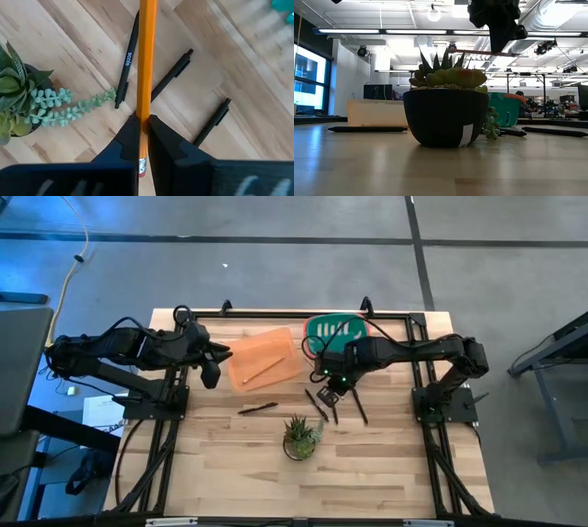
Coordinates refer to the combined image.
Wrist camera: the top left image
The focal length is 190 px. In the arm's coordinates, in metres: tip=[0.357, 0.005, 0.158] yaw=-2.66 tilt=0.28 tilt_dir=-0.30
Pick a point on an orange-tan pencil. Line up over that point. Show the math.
Orange-tan pencil: pixel (147, 44)
Where the gripper would land: (157, 86)
Error right in the picture ≈ 0.001 m
Error up in the picture ≈ 0.043 m
Picture right, in the arm's axes = (cos(yaw), sin(yaw)) = (cos(-2.66), sin(-2.66)) = (-0.886, -0.463)
Picture up, in the arm's axes = (-sin(yaw), cos(yaw)) = (0.463, -0.886)
Move = error right × picture right + error up × picture up = 0.001 × (-0.886, -0.463) + 0.043 × (0.463, -0.886) = (0.019, -0.039) m
Target = tip + move = (0.357, 0.005) + (0.019, -0.039) = (0.376, -0.034) m
Length of the move = √(0.019² + (-0.039)²) = 0.043 m
Lined up to begin with (within 0.02 m)? 0.043 ≥ 0.02, so no
